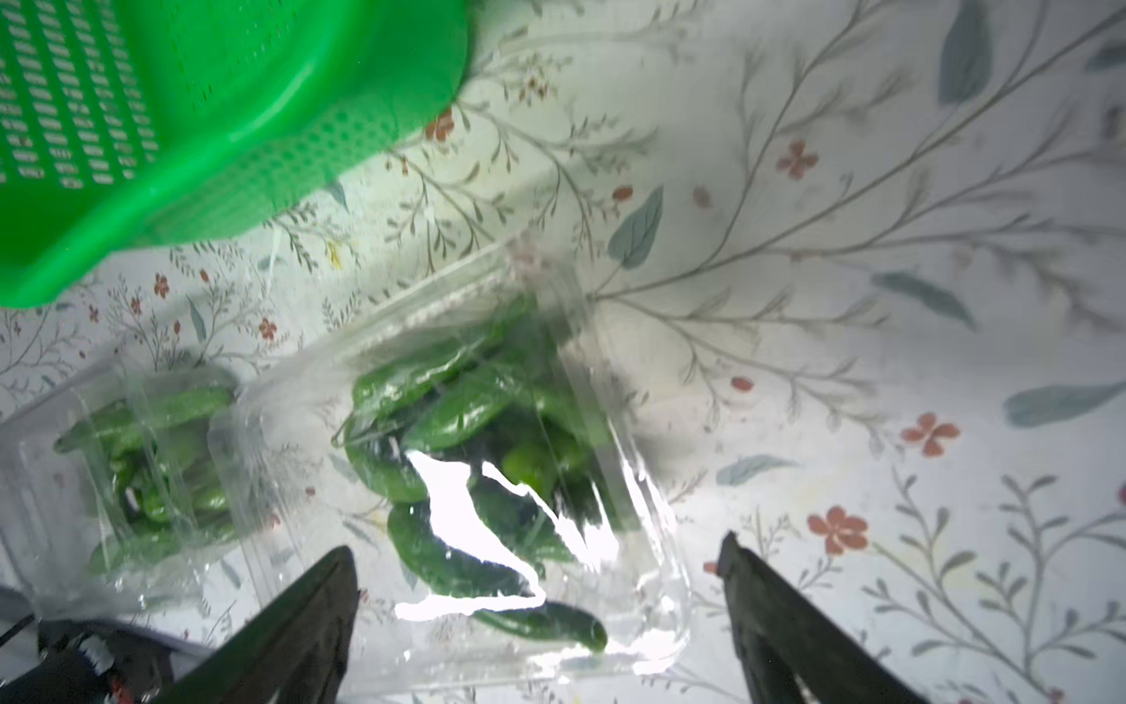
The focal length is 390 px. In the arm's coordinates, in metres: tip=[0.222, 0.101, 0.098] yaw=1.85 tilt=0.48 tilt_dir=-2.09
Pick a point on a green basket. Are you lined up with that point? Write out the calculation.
Green basket: at (182, 113)
Going straight down, the gripper lands at: (615, 439)
Offset right in the image ≈ -0.272 m
Offset up in the image ≈ 0.162 m
Image right, in the arm's axes = (cos(yaw), sin(yaw)) = (cos(1.85), sin(1.85)) = (-0.276, 0.961)
Image up, in the arm's axes = (-sin(yaw), cos(yaw)) = (-0.961, -0.276)
Move = offset right × image right + offset up × image up = -0.272 × (-0.276, 0.961) + 0.162 × (-0.961, -0.276) = (-0.081, -0.306) m
New position = tip + move = (0.222, 0.101) + (-0.081, -0.306) = (0.141, -0.205) m
Distance to move = √((-0.081)² + (-0.306)²) = 0.317 m
Lined up (within 0.02 m)? 0.317 ≥ 0.02, so no
